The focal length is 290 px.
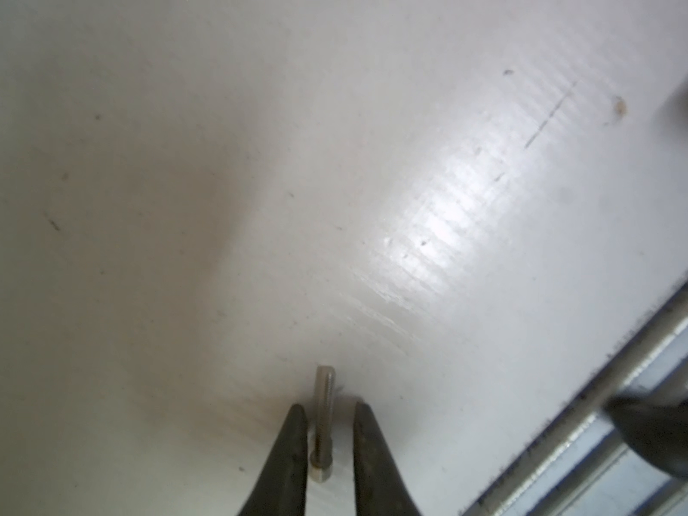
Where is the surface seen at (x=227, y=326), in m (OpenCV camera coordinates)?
(-0.036, 0.020, 0.087)

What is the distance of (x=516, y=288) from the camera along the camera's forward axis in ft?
0.285

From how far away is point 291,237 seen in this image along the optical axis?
0.268 feet

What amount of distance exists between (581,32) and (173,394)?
0.148 m

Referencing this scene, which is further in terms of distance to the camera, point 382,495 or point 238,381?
point 238,381

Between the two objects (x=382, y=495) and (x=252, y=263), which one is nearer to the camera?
(x=382, y=495)

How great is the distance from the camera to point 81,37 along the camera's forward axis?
6.9 centimetres

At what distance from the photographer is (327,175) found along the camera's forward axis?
0.078 metres

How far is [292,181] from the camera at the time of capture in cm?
7.8

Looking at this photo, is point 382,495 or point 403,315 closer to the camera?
point 382,495

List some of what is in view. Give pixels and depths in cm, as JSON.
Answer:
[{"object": "thin silver screw", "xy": [323, 419], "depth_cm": 9.3}]

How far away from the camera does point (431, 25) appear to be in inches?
2.79

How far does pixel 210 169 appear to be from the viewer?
77mm

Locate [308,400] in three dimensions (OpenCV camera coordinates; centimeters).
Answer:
(-1.2, 4.4, 9.4)

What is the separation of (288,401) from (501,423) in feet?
0.233

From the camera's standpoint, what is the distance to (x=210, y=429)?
0.095 metres

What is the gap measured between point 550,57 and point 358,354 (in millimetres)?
90

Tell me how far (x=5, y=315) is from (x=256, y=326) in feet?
0.254
